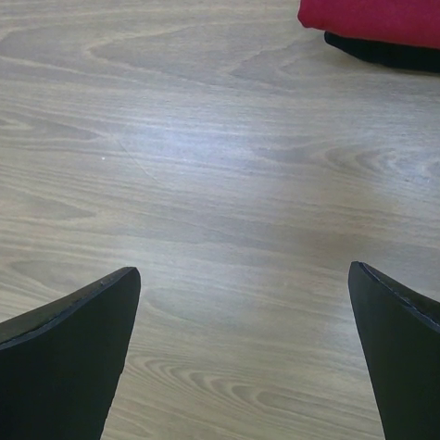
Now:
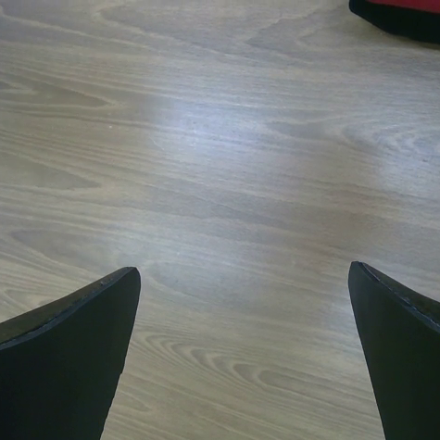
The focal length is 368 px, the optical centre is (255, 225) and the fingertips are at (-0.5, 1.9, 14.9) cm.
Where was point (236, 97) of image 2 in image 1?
[223, 126]
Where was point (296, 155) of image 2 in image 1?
[283, 179]
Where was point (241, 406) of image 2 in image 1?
[241, 428]
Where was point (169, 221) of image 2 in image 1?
[163, 247]
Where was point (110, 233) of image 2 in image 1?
[106, 261]
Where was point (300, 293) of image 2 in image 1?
[294, 313]
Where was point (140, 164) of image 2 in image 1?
[133, 193]
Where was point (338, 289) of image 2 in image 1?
[330, 308]
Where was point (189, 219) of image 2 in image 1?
[182, 244]
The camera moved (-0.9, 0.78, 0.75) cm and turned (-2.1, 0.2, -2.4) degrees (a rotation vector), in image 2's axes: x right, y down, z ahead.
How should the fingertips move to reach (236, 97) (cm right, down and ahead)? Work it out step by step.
Same point in image 1: (223, 126)
Lens distortion: small
Corrected for the turn = (223, 126) rotated by (2.1, -0.2, 2.4) degrees = (226, 110)
Disparity in y = 110 - 97 = 13 px
Pixels from centre = 110 - 225 = -115 px
Depth = (focal length * move down - pixels from centre * move ahead) / disparity = (368 * 0.78 - (-115) * 0.75) / 13 = (287.04 - (-86.25)) / 13 = 373.29 / 13 = 28.7 cm
Right of the camera = (x - centre x) * depth / focal length = (236 - 255) * 28.7 / 368 = -1.5 cm
Down from the camera = (y - centre y) * depth / focal length = (97 - 225) * 28.7 / 368 = -10.0 cm
Offset = (right, down, depth) - fingertips = (-1.5, -10.0, 28.7) - (-0.5, 1.9, 14.9) = (-1.0, -11.9, 13.8) cm
Between the fingers? no
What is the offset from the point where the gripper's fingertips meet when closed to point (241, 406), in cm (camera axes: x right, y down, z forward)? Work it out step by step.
Same point in image 1: (241, 428)
Lens distortion: small
Corrected for the turn = (241, 428) rotated by (2.1, -0.2, 2.4) degrees = (232, 410)
Disparity in x = 232 - 241 = -9 px, too small to triangulate
Depth by eye ~ 32.9 cm
Right of the camera ~ -1.3 cm
Down from the camera ~ 16.4 cm
Offset = (right, down, depth) - fingertips = (-1.3, 16.4, 32.9) - (-0.5, 1.9, 14.9) = (-0.8, 14.5, 18.0) cm
Between the fingers? no
